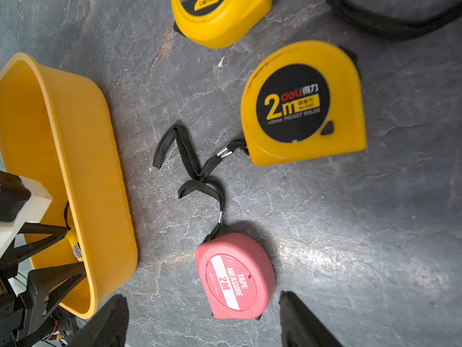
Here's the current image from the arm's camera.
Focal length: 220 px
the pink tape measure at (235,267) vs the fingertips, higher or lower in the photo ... Higher
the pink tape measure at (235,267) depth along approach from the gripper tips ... 0.055 m
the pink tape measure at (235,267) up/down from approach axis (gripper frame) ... 0.032 m down
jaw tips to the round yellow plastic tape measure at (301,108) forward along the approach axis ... 0.051 m
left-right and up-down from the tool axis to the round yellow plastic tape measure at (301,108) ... 0.049 m right, then 0.072 m up
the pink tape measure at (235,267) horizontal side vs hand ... Right
